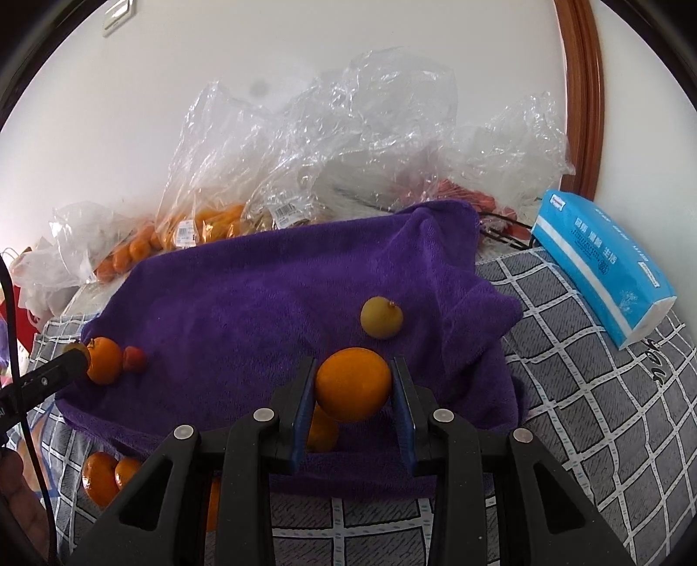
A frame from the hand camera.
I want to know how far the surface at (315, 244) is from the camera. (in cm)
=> Somewhere near 24.6 cm.
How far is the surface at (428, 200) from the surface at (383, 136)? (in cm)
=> It comes to 8.6 cm.
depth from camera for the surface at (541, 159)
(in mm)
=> Around 259 mm.
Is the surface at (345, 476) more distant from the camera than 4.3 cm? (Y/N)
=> Y
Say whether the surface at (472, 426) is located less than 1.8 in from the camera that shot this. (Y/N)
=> N
